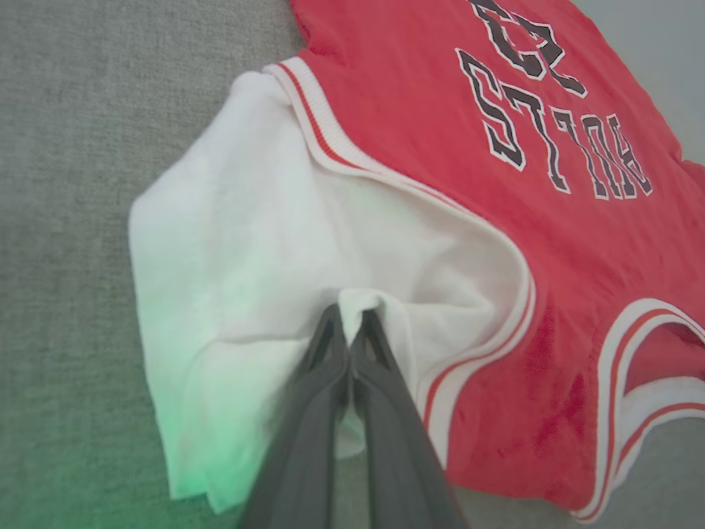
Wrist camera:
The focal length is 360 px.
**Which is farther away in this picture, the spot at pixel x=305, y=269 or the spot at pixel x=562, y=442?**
the spot at pixel x=562, y=442

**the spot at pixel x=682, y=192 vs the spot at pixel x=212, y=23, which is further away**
the spot at pixel x=682, y=192

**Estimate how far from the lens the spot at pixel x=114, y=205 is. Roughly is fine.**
9 cm

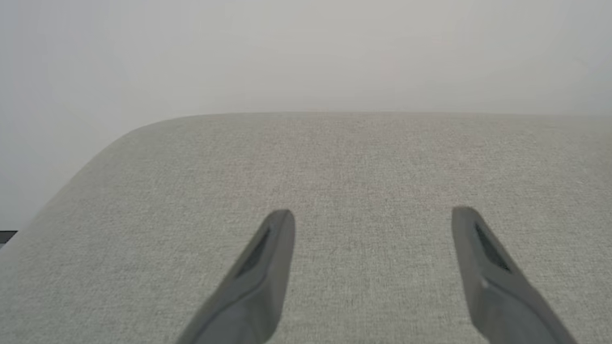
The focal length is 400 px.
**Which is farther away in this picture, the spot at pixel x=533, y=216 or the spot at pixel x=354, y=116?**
the spot at pixel x=354, y=116

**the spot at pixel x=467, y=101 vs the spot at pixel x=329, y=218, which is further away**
the spot at pixel x=467, y=101

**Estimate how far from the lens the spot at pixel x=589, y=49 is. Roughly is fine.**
56 cm

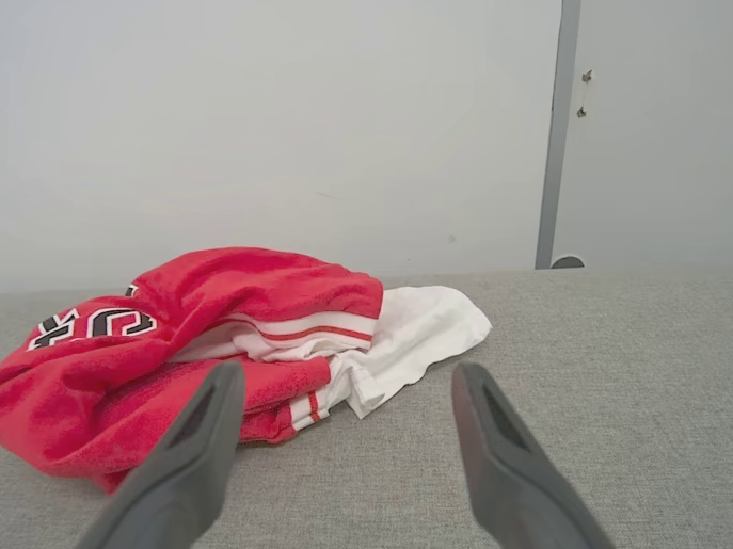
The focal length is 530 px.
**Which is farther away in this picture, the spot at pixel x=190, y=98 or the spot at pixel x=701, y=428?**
the spot at pixel x=190, y=98

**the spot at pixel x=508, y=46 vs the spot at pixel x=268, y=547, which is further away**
the spot at pixel x=508, y=46

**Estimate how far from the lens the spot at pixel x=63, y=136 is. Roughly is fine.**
59 cm

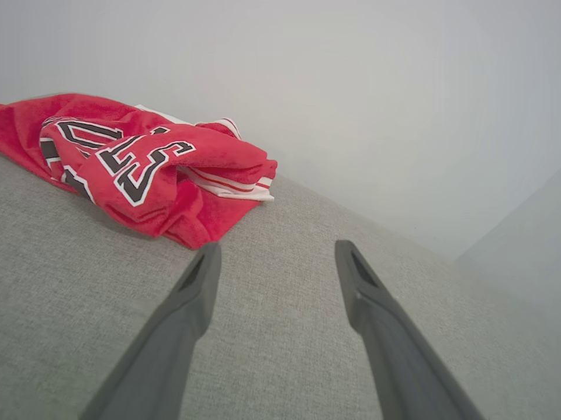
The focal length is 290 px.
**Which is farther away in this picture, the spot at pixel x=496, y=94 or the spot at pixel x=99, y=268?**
the spot at pixel x=496, y=94

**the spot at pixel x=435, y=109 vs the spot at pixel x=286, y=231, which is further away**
the spot at pixel x=435, y=109

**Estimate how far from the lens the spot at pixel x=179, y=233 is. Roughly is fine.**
22 cm

